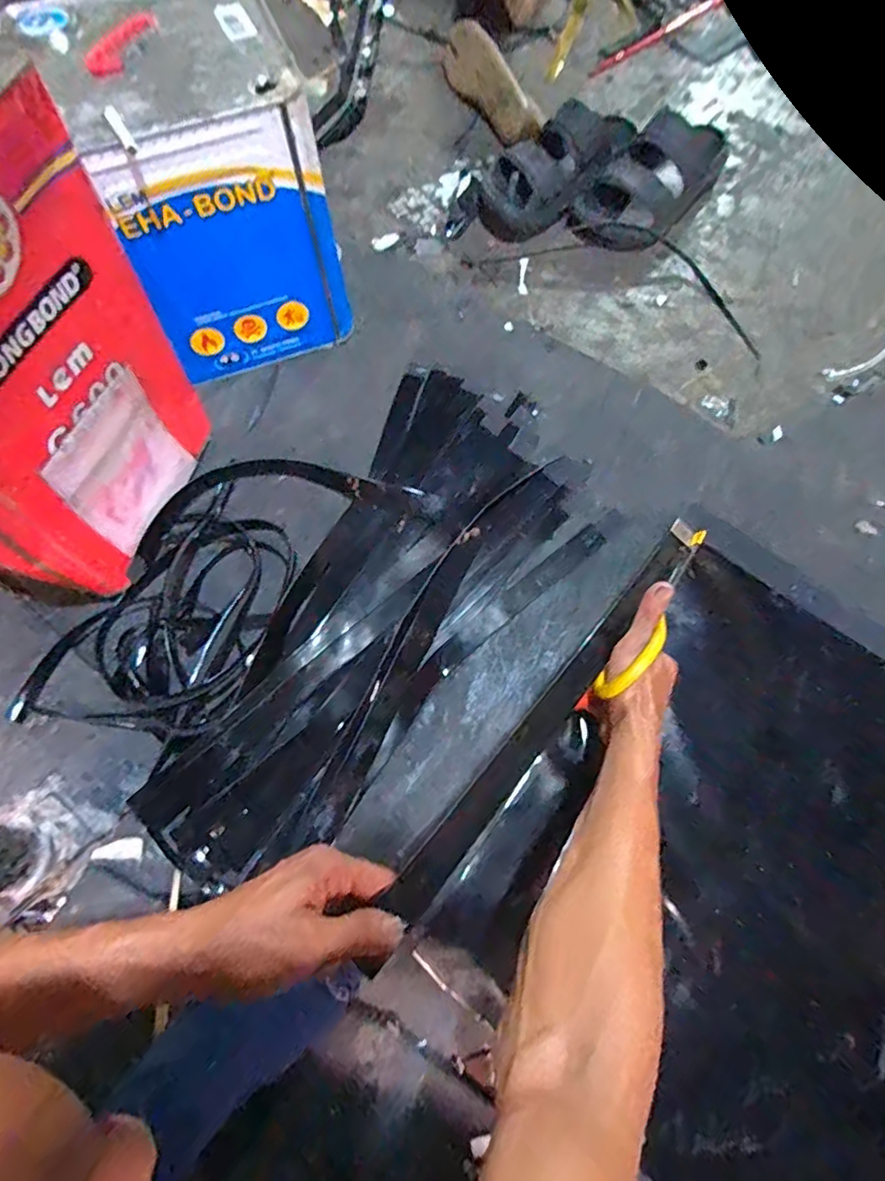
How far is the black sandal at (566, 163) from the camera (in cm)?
77.1
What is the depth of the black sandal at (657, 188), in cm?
77.3
